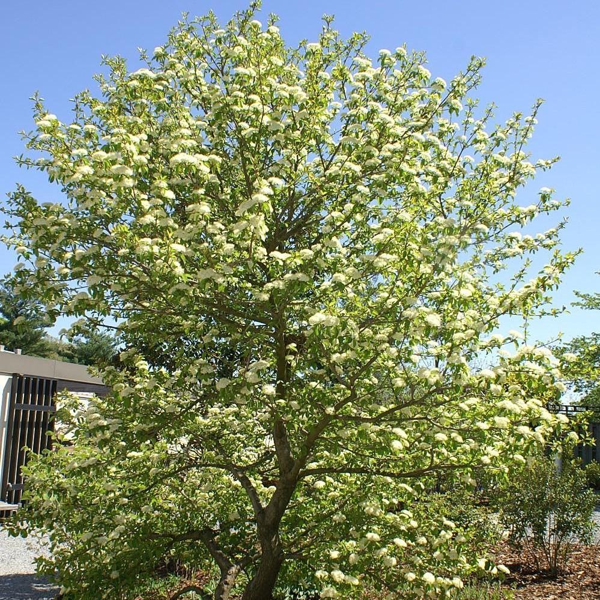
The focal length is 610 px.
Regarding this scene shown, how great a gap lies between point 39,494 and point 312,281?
3.02 m

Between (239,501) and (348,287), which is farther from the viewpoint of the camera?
(239,501)

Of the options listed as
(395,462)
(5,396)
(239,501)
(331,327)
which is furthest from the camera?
(5,396)

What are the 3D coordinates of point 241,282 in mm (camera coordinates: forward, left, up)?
(4141, 403, 119)

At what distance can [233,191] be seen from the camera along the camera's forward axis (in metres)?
4.40

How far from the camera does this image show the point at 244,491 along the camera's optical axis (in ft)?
18.3

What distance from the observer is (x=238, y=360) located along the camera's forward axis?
4.76 meters

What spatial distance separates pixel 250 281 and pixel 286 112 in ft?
4.03

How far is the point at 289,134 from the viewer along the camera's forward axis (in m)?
4.12

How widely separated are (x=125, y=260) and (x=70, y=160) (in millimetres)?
767

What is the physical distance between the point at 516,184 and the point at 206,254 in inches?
101

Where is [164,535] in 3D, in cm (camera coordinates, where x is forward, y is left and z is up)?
(499, 111, -194)

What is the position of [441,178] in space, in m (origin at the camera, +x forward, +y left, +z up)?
(4.48, -1.04, 0.90)

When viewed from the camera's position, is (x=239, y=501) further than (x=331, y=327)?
Yes

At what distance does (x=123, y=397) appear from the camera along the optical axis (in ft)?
13.9

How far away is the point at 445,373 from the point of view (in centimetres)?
377

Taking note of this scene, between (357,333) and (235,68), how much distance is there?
212 centimetres

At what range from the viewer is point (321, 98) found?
4.32 m

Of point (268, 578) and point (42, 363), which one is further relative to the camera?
point (42, 363)

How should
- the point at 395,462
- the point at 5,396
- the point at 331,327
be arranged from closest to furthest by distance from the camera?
the point at 331,327 → the point at 395,462 → the point at 5,396

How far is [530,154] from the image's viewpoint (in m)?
4.84

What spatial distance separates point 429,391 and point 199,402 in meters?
1.99

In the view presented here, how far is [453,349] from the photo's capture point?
342 cm
